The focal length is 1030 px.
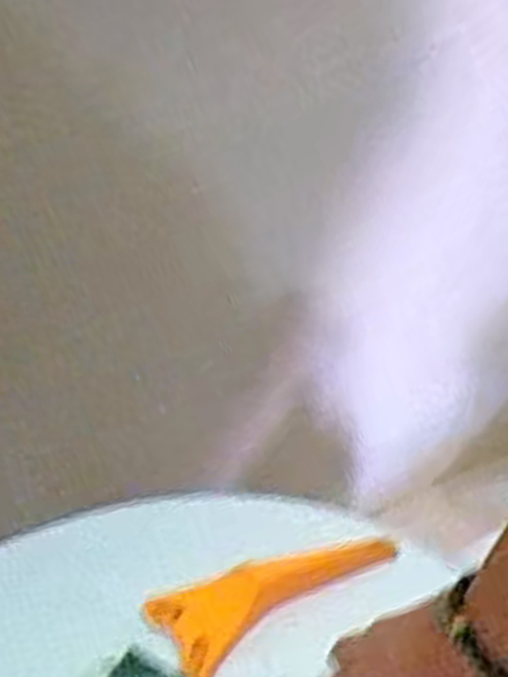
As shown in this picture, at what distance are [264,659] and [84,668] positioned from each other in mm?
97

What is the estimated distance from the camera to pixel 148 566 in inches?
23.05

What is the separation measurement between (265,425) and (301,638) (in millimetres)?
509

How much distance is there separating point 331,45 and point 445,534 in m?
0.655

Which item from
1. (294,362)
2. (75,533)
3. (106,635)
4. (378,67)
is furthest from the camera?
(294,362)

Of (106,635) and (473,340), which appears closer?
(106,635)

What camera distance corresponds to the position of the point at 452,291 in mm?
1146

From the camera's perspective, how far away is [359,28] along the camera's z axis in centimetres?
87.8

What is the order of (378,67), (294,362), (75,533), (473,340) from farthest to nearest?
(473,340) → (294,362) → (378,67) → (75,533)

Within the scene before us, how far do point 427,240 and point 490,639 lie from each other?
2.348 ft

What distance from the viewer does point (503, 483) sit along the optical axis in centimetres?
127.8

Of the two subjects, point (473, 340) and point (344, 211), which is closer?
point (344, 211)

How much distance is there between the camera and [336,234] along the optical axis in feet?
3.253

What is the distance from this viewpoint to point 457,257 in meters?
1.140

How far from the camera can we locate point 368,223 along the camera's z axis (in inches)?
40.67

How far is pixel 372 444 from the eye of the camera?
1180 millimetres

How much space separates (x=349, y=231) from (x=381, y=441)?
0.940ft

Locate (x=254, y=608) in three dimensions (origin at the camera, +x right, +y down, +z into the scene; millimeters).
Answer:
(0, 152, 569)

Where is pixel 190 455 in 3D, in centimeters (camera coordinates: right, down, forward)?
(-6.3, 11.8, 102.8)

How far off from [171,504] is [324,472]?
0.551 m

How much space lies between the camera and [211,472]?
1.062 metres

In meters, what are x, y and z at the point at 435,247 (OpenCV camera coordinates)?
(0.192, -0.095, 1.116)

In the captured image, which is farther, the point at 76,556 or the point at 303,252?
the point at 303,252
